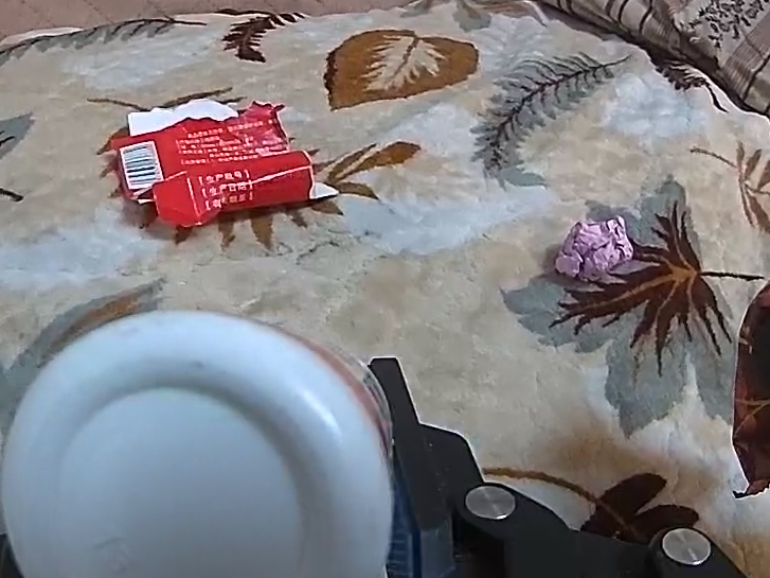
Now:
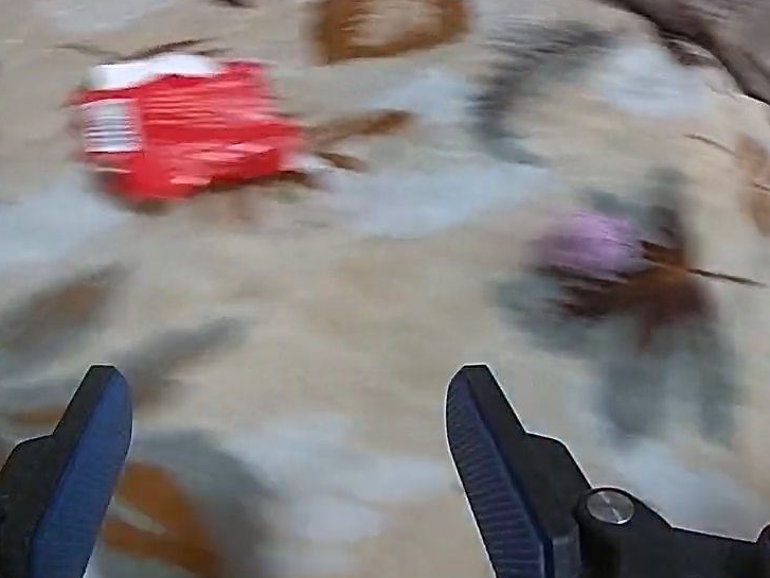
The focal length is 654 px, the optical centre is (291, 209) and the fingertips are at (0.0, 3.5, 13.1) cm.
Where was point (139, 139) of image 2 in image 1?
[169, 176]
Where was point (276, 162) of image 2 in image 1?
[296, 192]
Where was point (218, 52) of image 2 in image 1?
[240, 99]
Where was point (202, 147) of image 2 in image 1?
[227, 181]
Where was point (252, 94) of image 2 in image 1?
[272, 134]
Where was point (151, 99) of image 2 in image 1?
[179, 141]
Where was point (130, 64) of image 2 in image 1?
[159, 112]
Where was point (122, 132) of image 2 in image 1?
[153, 170]
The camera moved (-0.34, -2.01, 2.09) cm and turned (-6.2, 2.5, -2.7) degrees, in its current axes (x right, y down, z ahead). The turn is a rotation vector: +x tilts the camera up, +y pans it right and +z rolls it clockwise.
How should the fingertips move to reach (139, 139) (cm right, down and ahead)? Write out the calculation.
Match in image 1: (169, 176)
Lens distortion: small
Corrected for the turn = (169, 176) rotated by (6.2, -2.5, 2.7) degrees = (141, 97)
Parallax in y = 97 − 139 = -42 px
Pixels from centre = 97 − 209 = -112 px
Depth = (focal length × move down − pixels from centre × move ahead) / parallax = (654 × (-2.01) − (-112) × 2.09) / (-42) = (-1314.54 − (-234.08)) / (-42) = -1080.46 / (-42) = 25.7 cm
Right of the camera = (x − centre x) × depth / focal length = (139 − 291) × 25.7 / 654 = -6.0 cm
Down from the camera = (y − centre y) × depth / focal length = (139 − 209) × 25.7 / 654 = -2.8 cm
Offset = (right, down, depth) − fingertips = (-6.0, -2.8, 25.7) − (0.0, 3.5, 13.1) = (-6.0, -6.3, 12.6) cm
Between the fingers? no
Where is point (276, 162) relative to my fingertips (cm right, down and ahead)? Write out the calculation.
Match in image 1: (296, 192)
Lens distortion: small
Corrected for the turn = (296, 192) rotated by (6.2, -2.5, 2.7) degrees = (270, 120)
Parallax in y = 120 − 162 = -42 px
Pixels from centre = 120 − 209 = -89 px
Depth = (focal length × move down − pixels from centre × move ahead) / parallax = (654 × (-2.01) − (-89) × 2.09) / (-42) = (-1314.54 − (-186.01)) / (-42) = -1128.53 / (-42) = 26.9 cm
Right of the camera = (x − centre x) × depth / focal length = (276 − 291) × 26.9 / 654 = -0.6 cm
Down from the camera = (y − centre y) × depth / focal length = (162 − 209) × 26.9 / 654 = -1.9 cm
Offset = (right, down, depth) − fingertips = (-0.6, -1.9, 26.9) − (0.0, 3.5, 13.1) = (-0.6, -5.4, 13.8) cm
Between the fingers? no
